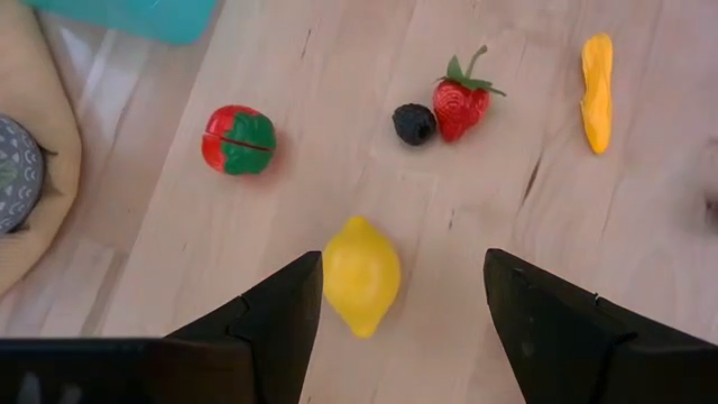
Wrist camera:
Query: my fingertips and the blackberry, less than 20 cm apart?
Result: yes
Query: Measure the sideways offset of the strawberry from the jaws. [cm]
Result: That's 4.4 cm right.
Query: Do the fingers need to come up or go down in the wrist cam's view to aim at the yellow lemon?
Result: Head down to aim at the yellow lemon.
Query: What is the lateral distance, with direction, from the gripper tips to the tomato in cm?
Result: Around 8.1 cm left.
